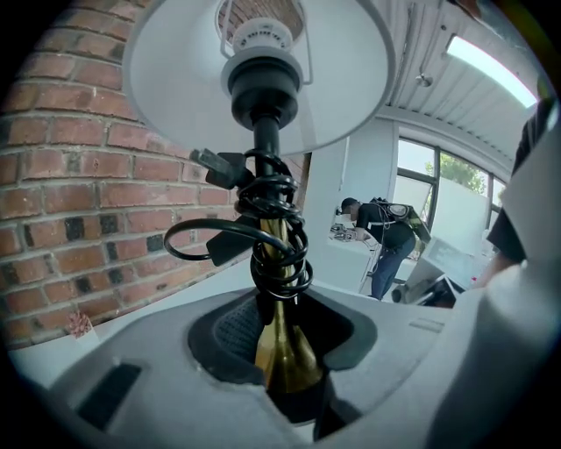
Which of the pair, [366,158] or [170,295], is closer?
[170,295]

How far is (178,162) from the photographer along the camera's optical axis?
0.856 feet

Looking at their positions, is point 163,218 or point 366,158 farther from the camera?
point 366,158

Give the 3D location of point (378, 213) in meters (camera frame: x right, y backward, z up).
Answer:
(0.929, -1.097, 0.092)

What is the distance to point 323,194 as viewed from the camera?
97.6 centimetres

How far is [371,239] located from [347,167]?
125.0 cm

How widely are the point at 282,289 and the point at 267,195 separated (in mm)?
71

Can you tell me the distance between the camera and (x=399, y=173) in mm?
1757

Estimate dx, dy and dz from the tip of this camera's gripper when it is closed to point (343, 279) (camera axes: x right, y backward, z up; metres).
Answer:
(0.503, -0.870, -0.407)

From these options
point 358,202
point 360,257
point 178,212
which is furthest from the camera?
point 358,202

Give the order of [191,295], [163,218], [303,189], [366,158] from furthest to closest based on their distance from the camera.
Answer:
[366,158] → [303,189] → [191,295] → [163,218]

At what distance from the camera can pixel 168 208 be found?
268 mm

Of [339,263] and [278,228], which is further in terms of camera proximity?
[339,263]

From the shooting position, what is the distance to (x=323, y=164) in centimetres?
94.1

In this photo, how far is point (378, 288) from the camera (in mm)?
1150

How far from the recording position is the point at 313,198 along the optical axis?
1009mm

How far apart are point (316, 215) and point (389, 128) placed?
2246mm

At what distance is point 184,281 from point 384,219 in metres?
1.48

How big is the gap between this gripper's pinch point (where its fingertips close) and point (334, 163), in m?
1.02

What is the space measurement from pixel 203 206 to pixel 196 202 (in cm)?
2.7

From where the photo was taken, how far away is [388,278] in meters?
1.14

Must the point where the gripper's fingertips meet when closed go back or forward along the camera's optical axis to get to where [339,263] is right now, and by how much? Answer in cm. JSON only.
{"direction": "forward", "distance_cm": 86.9}

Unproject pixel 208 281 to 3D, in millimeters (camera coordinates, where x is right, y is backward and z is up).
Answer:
(-253, -406, -205)

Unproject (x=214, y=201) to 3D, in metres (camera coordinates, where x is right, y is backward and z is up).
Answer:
(-0.211, -0.392, 0.070)

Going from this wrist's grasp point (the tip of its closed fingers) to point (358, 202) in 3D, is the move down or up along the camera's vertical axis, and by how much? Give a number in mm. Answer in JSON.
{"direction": "up", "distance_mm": 285}

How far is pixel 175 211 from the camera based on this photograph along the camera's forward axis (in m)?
0.29

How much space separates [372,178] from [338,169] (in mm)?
1442
